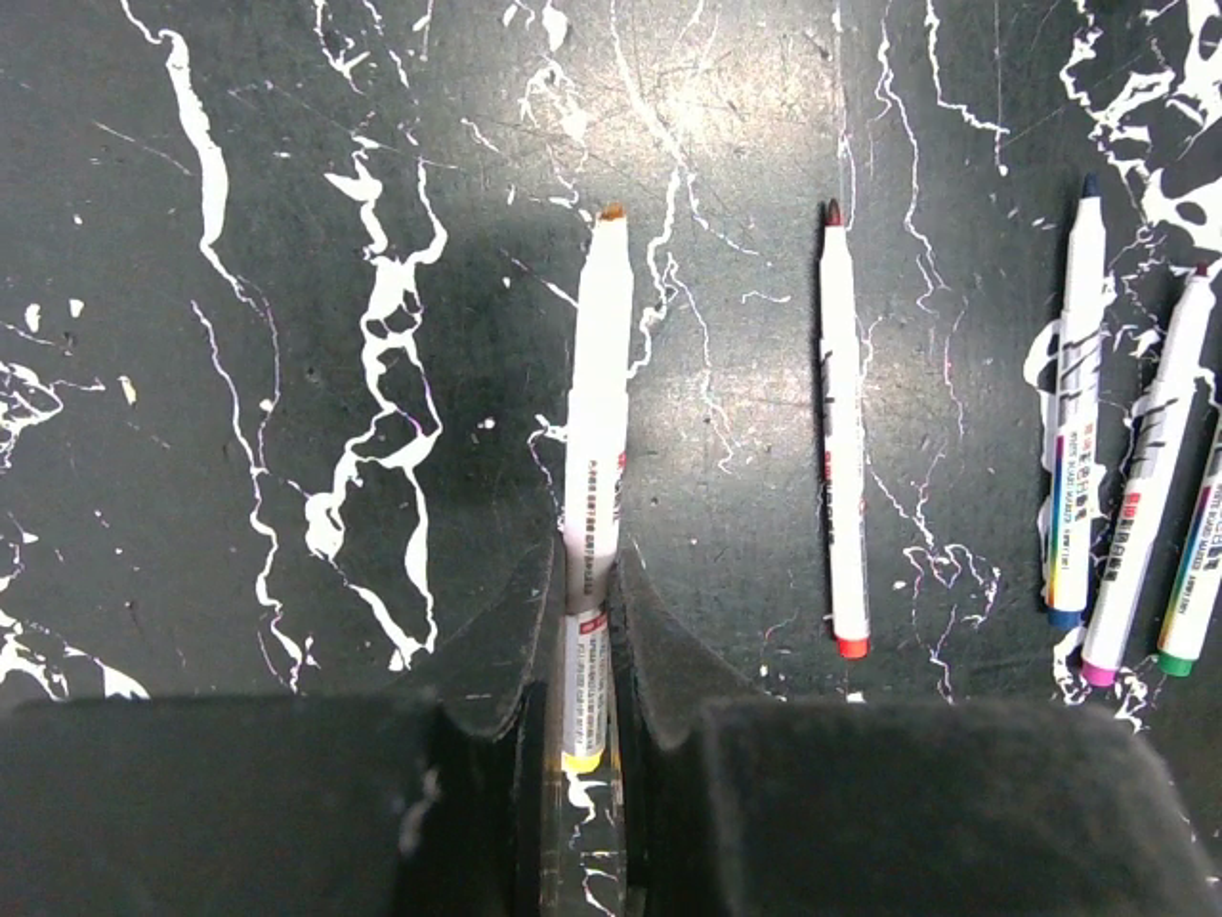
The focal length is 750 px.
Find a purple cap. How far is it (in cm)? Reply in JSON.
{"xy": [1096, 677], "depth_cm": 23.9}
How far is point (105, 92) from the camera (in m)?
0.18
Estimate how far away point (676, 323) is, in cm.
20.4
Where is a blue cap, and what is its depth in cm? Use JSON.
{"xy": [1062, 619], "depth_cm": 23.2}
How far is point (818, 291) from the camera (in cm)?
20.3
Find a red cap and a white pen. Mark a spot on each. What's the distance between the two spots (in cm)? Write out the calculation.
Red cap: at (850, 648), depth ≈ 23.0 cm
White pen: at (837, 306), depth ≈ 19.9 cm
Gap in the image plane ≈ 10.0 cm
Depth gap = 23.0 - 19.9 = 3.1 cm
Straight-line distance = √(gap in the image plane² + depth gap²) = √(10.0² + 3.1²) = 10.5 cm
